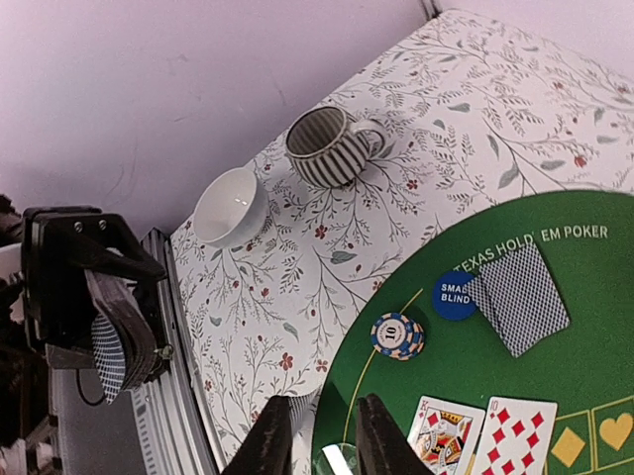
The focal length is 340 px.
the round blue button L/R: Right
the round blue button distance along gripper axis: 179 mm
